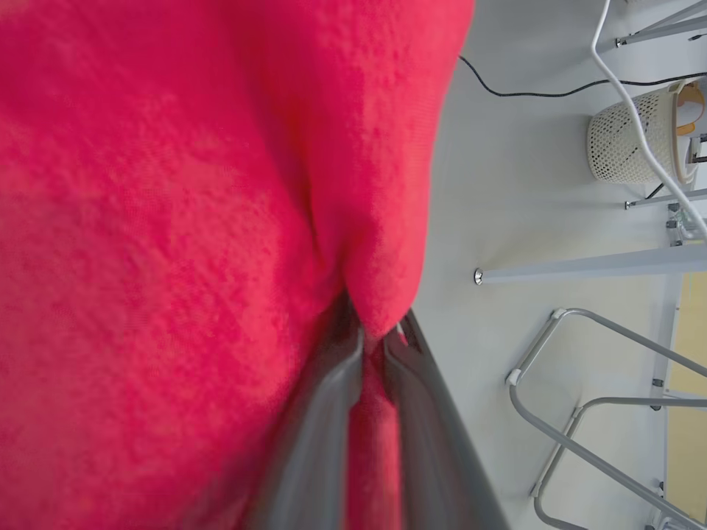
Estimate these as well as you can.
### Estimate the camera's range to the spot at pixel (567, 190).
About 111.2 cm

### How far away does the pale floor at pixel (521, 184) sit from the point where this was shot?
About 94.9 cm

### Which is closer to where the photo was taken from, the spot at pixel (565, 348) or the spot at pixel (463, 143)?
The spot at pixel (463, 143)

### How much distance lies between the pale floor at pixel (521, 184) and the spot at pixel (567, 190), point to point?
About 27.6 cm

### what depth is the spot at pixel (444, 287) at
About 75.5 cm

